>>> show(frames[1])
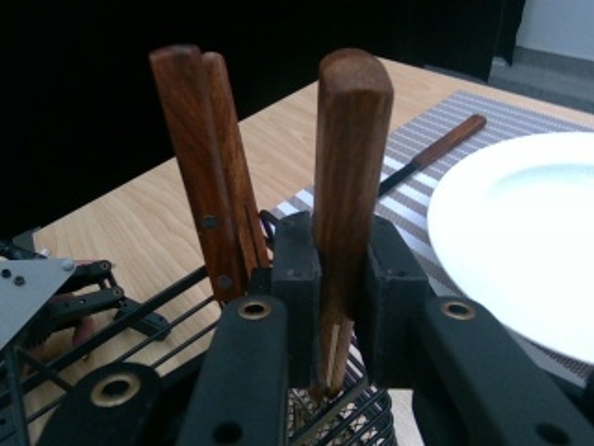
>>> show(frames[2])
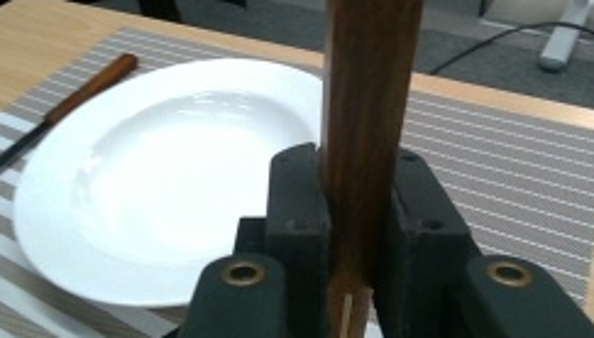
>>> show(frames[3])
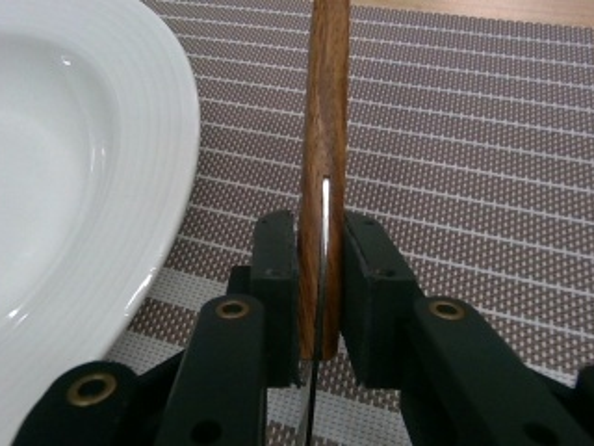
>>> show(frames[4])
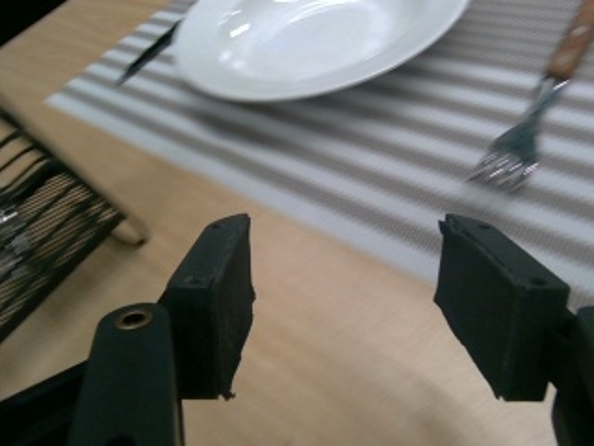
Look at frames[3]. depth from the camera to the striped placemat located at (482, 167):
5.6 inches
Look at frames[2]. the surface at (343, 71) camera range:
2.8 inches
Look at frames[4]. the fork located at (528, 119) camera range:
8.3 inches
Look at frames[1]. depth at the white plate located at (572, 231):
11.4 inches
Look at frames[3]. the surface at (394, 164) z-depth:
5.7 inches
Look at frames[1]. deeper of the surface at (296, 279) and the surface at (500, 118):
the surface at (500, 118)
